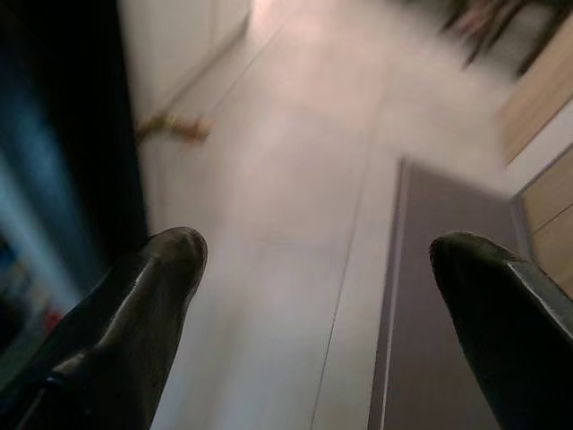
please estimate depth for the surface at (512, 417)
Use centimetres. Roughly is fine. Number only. 7
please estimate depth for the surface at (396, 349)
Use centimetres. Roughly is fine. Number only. 89
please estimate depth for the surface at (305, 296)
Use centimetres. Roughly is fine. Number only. 93
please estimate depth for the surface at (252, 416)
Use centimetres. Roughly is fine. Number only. 76
